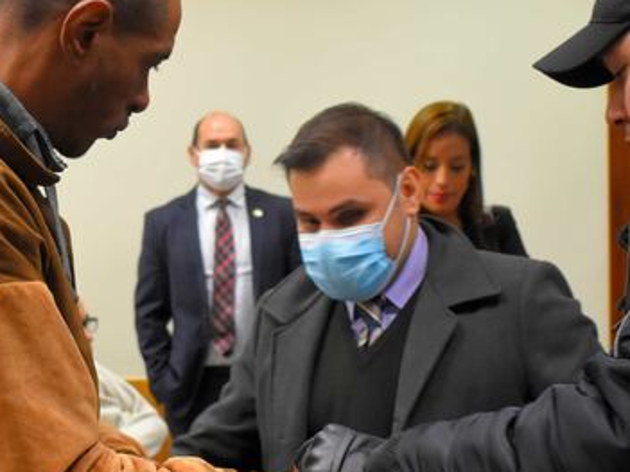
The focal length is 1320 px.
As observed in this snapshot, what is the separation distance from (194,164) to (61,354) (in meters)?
3.89

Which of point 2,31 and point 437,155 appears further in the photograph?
point 437,155

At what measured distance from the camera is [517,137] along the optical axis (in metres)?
5.45

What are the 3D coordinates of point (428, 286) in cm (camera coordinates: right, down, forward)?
(20, 9, 228)

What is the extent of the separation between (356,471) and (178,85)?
401cm

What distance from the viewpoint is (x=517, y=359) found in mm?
2166

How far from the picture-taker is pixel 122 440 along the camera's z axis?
5.29 ft

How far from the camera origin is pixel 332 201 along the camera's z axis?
2.37 metres

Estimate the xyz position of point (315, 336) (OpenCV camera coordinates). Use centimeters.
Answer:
(0, 17, 229)

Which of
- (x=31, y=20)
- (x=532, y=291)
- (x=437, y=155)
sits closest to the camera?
(x=31, y=20)

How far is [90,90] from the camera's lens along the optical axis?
157 cm

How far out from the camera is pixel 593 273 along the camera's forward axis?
545 cm

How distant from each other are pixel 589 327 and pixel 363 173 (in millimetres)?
489

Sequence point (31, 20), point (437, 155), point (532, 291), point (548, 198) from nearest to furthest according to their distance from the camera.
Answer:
1. point (31, 20)
2. point (532, 291)
3. point (437, 155)
4. point (548, 198)

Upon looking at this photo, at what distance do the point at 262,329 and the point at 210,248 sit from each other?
9.04 ft

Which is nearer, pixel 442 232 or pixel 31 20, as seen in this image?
pixel 31 20

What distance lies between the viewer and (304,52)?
5.49 meters

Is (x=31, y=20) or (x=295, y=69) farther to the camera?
(x=295, y=69)

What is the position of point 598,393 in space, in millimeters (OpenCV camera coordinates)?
(298, 166, 1377)

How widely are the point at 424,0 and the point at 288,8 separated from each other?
56cm

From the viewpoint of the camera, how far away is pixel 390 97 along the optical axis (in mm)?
5466

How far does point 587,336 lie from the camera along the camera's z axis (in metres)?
2.19

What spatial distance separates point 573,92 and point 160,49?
4.02 meters
